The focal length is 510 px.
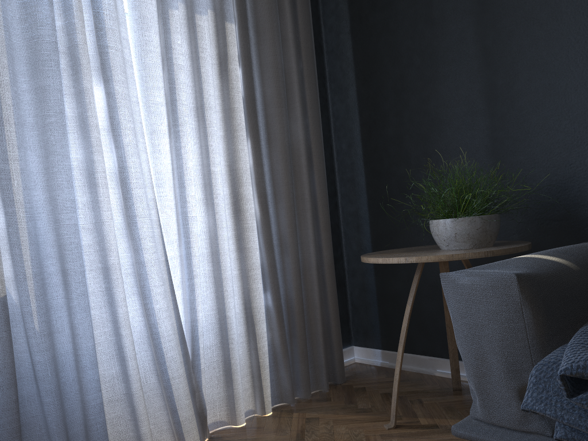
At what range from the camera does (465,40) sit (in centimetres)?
213

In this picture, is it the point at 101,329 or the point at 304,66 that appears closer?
the point at 101,329

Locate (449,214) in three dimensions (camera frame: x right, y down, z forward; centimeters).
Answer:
(52, -5, 169)

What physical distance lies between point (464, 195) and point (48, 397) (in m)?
1.44

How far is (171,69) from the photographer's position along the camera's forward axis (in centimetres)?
184

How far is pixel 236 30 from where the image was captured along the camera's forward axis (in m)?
2.10

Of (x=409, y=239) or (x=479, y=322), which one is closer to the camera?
(x=479, y=322)

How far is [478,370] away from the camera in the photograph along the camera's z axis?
121 centimetres

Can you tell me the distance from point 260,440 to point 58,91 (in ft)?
4.38

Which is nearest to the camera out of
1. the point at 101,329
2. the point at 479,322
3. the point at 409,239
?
the point at 479,322

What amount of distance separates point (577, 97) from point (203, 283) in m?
1.53

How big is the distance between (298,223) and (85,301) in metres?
1.00

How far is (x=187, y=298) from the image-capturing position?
184cm

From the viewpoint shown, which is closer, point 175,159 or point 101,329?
point 101,329

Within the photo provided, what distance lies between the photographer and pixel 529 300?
1.14 m

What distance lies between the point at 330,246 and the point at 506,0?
48.5 inches

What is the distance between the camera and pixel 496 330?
117 centimetres

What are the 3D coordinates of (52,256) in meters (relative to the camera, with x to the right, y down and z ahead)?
(-0.74, 0.09, 1.56)

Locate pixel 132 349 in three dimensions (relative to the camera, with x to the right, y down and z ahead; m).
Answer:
(-0.52, 0.39, 1.64)

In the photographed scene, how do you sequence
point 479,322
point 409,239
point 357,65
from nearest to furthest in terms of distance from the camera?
1. point 479,322
2. point 409,239
3. point 357,65

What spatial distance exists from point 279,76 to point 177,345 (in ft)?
3.92

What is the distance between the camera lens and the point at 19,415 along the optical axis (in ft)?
4.71

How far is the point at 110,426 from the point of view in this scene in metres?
1.61
